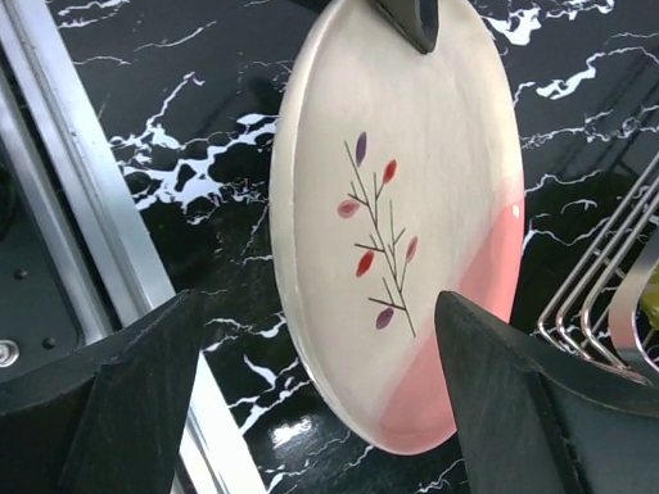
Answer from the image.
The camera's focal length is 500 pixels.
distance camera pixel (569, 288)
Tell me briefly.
Maybe 323 mm.
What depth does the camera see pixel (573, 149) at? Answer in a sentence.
Pixel (573, 149) sits about 343 mm away.
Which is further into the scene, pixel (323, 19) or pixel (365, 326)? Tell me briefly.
Probably pixel (365, 326).
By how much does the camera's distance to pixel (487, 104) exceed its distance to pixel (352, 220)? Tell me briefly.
Roughly 83 mm farther from the camera.
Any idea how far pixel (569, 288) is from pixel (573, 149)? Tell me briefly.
About 96 mm apart.
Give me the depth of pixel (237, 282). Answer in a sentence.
Its depth is about 288 mm.
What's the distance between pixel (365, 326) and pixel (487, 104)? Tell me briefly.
Somewhere around 149 mm.
